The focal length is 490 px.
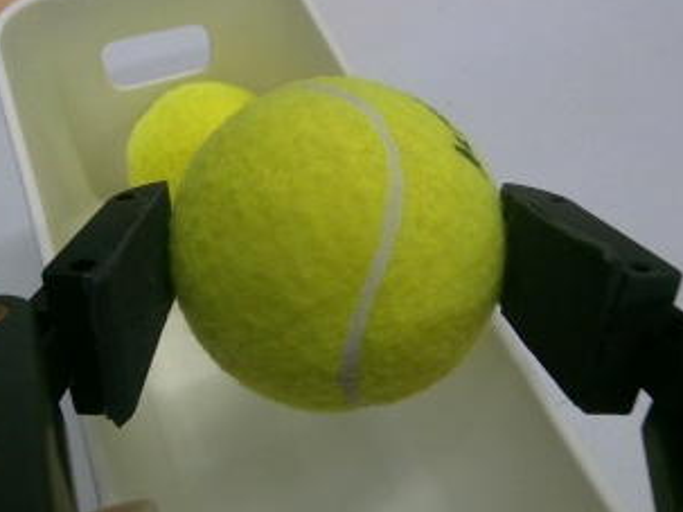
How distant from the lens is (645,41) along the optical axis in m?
0.330

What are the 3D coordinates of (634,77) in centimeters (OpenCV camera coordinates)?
(17.8, -10.9, 31.2)

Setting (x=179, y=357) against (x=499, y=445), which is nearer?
(x=499, y=445)

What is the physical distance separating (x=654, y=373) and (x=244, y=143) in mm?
71

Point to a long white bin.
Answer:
[52,91]

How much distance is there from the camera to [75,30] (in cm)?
16.3

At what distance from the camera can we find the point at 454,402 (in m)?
0.140

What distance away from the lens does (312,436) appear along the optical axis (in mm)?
190

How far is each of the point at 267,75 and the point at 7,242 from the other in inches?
5.65

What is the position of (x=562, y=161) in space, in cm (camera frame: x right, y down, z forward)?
(11.8, -5.1, 27.4)

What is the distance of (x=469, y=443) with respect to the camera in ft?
0.445

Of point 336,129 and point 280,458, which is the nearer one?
point 336,129

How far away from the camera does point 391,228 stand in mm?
67

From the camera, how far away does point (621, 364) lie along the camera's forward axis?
80mm

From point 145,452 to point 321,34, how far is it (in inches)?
6.30

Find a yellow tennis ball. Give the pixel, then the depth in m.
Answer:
(336,242), 0.067 m

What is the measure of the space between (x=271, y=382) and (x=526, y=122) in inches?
9.99

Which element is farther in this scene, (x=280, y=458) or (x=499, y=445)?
(x=280, y=458)

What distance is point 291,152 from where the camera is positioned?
6.9cm
